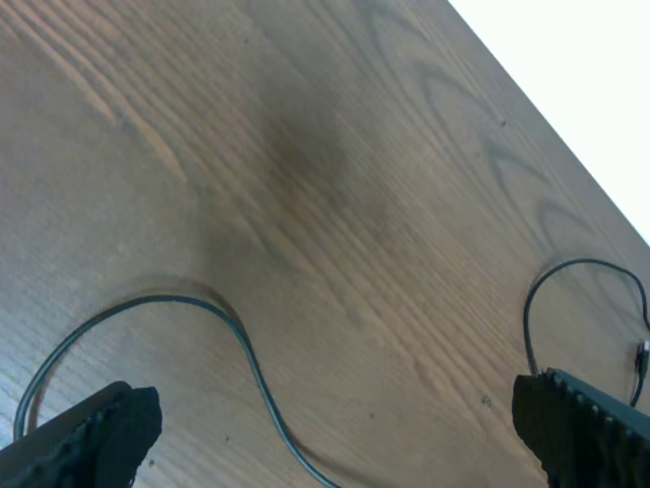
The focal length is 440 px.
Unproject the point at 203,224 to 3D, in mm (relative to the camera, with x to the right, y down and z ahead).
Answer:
(-88, -14, 323)

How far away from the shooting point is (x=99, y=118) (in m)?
0.302

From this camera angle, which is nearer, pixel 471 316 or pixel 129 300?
pixel 129 300

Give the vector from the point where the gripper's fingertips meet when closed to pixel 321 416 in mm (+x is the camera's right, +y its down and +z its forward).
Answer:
(-4, 101, 246)

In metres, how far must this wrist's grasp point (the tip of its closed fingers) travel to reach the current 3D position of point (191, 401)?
0.238

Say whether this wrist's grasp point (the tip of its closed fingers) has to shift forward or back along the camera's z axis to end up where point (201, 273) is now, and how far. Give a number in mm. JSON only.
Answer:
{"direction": "forward", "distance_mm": 222}

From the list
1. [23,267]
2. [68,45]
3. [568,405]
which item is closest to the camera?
[568,405]

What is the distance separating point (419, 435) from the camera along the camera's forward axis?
378 millimetres

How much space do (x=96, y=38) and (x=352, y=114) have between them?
0.206 m

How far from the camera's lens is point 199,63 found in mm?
340

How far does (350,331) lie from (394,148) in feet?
0.572

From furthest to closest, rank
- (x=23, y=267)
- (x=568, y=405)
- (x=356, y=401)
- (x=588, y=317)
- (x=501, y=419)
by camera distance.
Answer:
1. (x=588, y=317)
2. (x=501, y=419)
3. (x=356, y=401)
4. (x=23, y=267)
5. (x=568, y=405)

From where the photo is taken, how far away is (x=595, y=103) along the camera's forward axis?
48.0 cm

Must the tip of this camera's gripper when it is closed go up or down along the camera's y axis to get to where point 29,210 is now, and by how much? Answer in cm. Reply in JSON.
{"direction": "up", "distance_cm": 5.5}

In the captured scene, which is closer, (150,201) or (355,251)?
(150,201)

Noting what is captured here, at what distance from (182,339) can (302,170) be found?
162mm

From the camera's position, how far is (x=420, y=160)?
424 mm

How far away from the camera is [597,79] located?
458 millimetres

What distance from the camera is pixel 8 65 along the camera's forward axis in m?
0.283

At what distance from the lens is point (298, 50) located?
14.99 inches

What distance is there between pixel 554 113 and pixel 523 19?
0.392 feet

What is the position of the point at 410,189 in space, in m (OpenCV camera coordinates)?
(0.081, -0.051, 0.413)

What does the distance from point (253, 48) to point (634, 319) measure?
54.8 cm

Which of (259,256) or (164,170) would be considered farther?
(259,256)

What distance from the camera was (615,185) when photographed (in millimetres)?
543

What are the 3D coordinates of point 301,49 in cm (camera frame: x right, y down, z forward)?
(-2.1, -16.9, 38.2)

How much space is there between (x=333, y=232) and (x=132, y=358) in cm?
17.8
